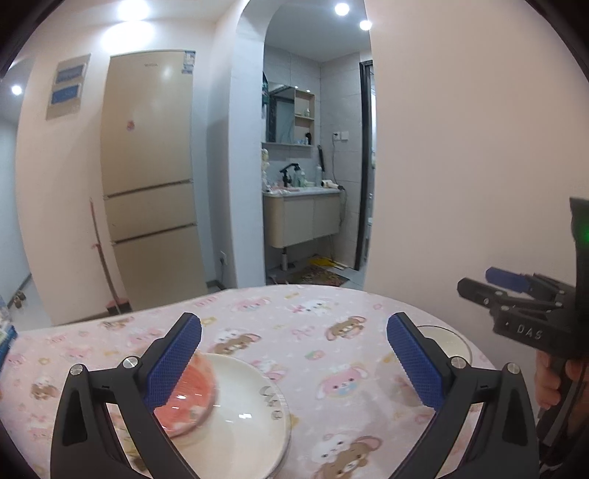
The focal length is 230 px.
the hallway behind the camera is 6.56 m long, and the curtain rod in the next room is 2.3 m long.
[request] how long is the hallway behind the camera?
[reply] the hallway behind the camera is 6.56 m long.
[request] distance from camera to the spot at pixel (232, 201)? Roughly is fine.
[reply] about 5 ft
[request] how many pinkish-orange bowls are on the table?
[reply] just one
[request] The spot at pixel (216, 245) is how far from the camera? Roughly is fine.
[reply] about 6 ft
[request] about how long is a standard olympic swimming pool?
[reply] an olympic swimming pool is 50 metres long.
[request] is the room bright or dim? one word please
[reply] bright
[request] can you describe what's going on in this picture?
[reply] a table covered with a cartoon-patterned cloth has a pinkish bowl, a white dish and another white round container on it. black gripper jaws with blue pads reach in from the bottom, and another gripper is held by a hand on the right. behind the table there's a tall beige cabinet or fridge and a washroom area with a sink.
